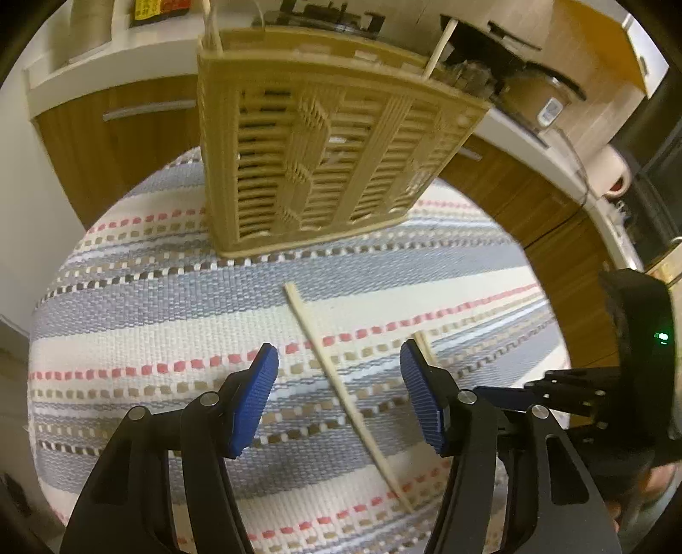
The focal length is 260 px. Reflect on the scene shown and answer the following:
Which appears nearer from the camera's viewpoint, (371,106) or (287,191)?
(371,106)

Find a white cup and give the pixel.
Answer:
[614,171]

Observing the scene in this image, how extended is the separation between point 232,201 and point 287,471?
0.551ft

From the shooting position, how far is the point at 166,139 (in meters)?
0.264

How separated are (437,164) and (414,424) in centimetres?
20.1

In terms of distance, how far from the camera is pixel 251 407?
0.087 metres

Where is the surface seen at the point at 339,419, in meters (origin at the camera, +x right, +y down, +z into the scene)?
(-0.001, 0.091, 0.158)

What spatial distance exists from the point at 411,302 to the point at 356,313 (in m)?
0.052

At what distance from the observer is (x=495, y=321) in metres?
0.239

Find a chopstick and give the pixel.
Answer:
(438, 47)

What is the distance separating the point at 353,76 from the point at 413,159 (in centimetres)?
8.7

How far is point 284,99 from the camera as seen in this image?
0.088 m

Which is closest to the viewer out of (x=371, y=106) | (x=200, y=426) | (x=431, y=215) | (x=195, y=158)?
(x=200, y=426)

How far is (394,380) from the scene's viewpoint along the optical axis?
7.13 inches

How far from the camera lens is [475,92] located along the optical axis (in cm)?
13.2

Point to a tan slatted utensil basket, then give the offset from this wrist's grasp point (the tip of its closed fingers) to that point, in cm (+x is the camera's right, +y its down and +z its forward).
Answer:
[324,157], offset (-0.8, -10.3, 0.0)

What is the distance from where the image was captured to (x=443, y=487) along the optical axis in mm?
150

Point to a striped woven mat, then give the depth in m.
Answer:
(148, 319), 0.146 m

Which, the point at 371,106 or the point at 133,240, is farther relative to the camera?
the point at 133,240

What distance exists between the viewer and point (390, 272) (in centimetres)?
22.2

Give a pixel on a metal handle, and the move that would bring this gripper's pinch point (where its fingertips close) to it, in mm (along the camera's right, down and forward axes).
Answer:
(148, 108), offset (-242, -255, 77)

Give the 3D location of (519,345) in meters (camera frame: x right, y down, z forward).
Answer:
(0.199, 0.070, 0.238)
